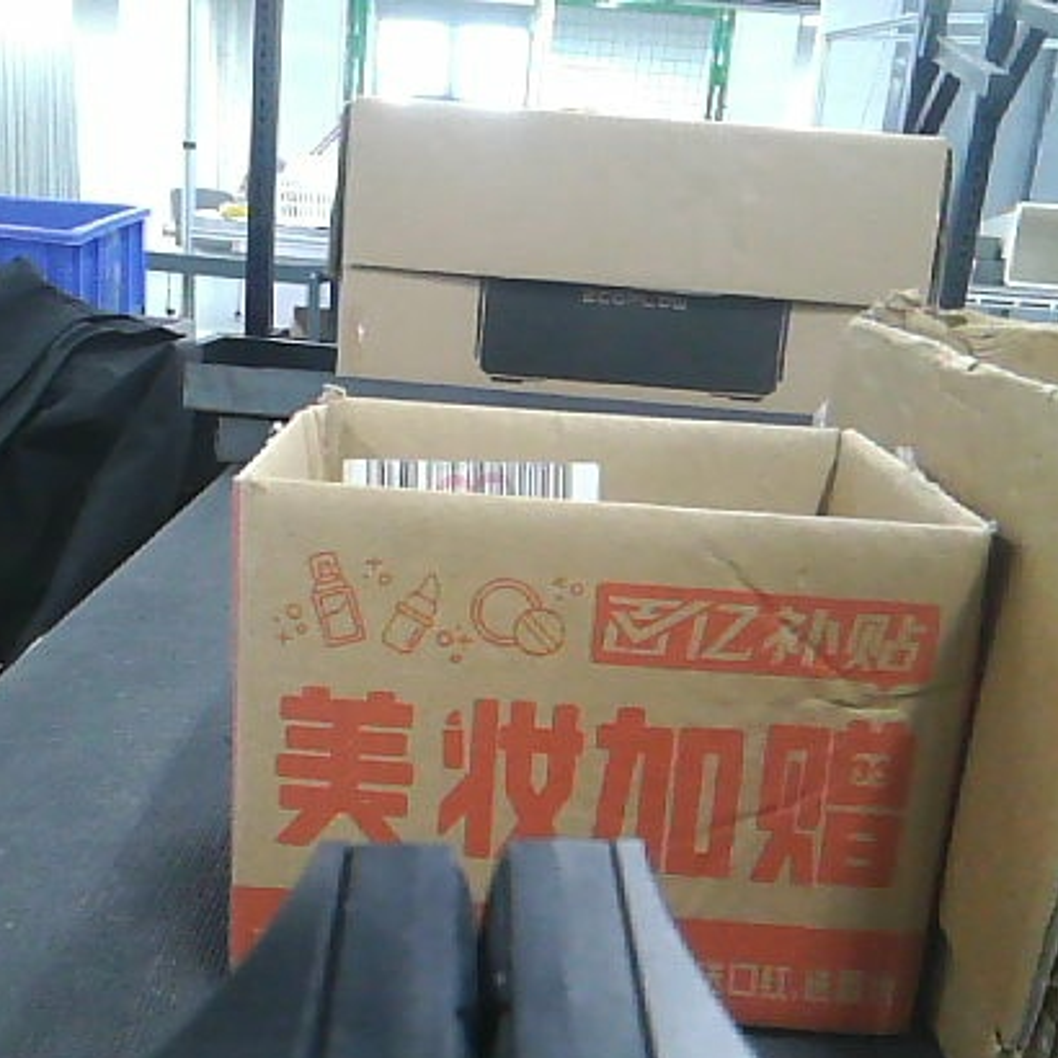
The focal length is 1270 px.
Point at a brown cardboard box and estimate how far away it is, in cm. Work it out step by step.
Location: (550, 251)
Opposite edges: (338, 238), (930, 280)
Size in pixels = sqrt((930 - 338)^2 + (280 - 238)^2) = 593 px
Real size: about 47.2 cm
Depth = focal length * real size / size in pixels = 1270 * 47.2 / 593 = 101.1 cm
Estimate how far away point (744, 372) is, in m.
1.055
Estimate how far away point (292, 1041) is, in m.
0.078
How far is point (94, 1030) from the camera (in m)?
0.339
